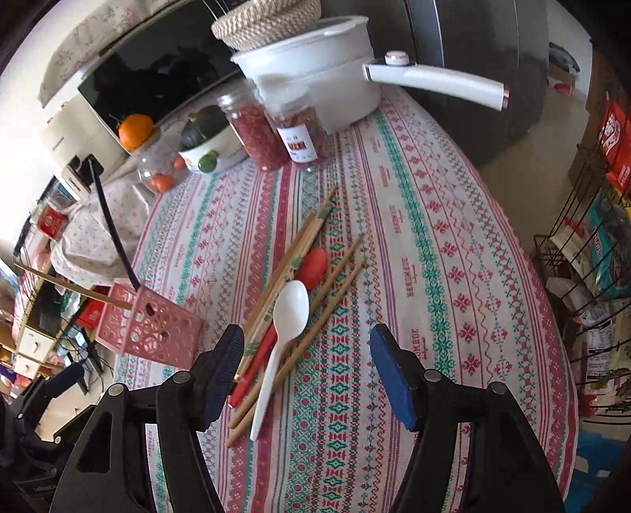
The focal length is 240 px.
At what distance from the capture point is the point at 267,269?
0.902 feet

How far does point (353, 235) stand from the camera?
0.26 meters

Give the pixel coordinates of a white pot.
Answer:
[327, 79]

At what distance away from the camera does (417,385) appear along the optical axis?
7.1cm

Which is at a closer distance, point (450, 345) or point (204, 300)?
point (450, 345)

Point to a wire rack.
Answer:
(592,257)

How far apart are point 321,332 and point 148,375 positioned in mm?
253

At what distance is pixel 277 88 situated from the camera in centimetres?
26.8

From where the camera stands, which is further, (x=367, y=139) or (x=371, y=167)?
(x=367, y=139)

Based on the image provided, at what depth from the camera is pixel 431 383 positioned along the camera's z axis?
70mm

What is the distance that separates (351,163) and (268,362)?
27.3 centimetres

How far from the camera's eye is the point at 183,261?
33.0cm

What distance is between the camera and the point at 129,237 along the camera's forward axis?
22.79 inches

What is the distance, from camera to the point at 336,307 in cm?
22.7

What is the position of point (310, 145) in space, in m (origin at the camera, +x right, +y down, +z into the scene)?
(0.003, -0.155, 0.284)

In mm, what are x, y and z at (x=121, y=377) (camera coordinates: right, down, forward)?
(-297, 176, 268)

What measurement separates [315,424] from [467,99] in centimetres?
41.2

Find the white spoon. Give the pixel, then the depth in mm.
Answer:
(288, 316), 217 mm

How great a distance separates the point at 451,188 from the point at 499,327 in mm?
170

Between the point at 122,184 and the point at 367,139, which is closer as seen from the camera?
the point at 367,139
